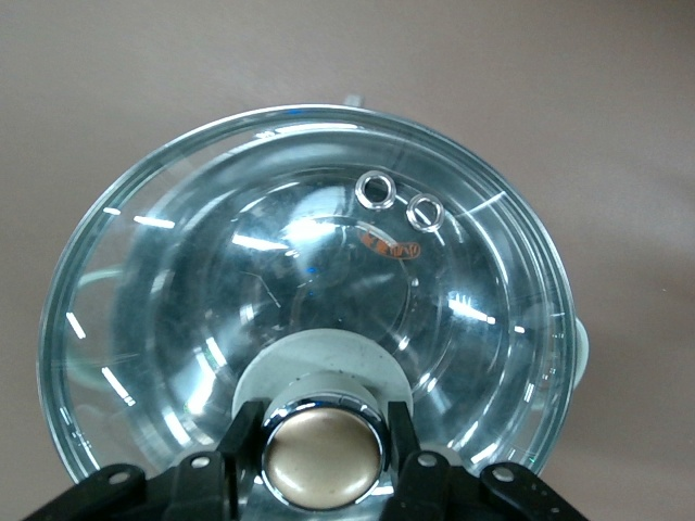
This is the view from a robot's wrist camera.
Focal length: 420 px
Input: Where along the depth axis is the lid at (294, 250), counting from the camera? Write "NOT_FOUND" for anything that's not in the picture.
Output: 227 mm
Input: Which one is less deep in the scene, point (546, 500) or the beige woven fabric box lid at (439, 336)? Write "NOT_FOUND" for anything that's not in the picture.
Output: NOT_FOUND
